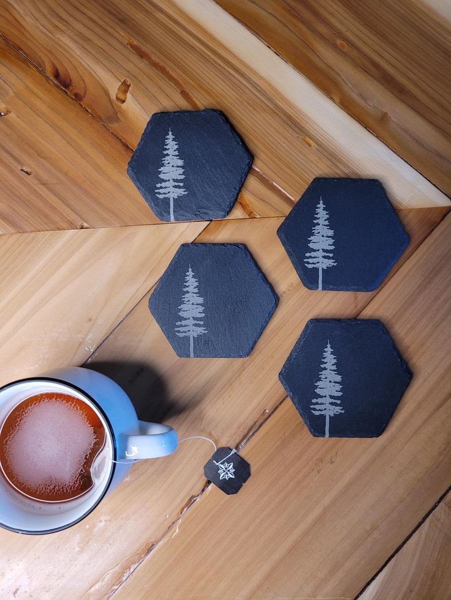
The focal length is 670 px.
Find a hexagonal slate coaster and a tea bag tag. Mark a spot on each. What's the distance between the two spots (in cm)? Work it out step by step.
Hexagonal slate coaster: pixel (343, 235), depth ≈ 55.8 cm
Tea bag tag: pixel (227, 470), depth ≈ 55.7 cm
Gap across the image ≈ 21.9 cm
Depth gap = 55.8 − 55.7 = 0.1 cm
Total distance = √(gap across the image² + depth gap²) = √(21.9² + 0.1²) = 21.9 cm
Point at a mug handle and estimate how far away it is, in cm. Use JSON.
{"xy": [151, 441], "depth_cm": 48.1}
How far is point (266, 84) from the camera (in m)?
0.561
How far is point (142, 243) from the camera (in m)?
0.567
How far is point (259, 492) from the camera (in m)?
0.560
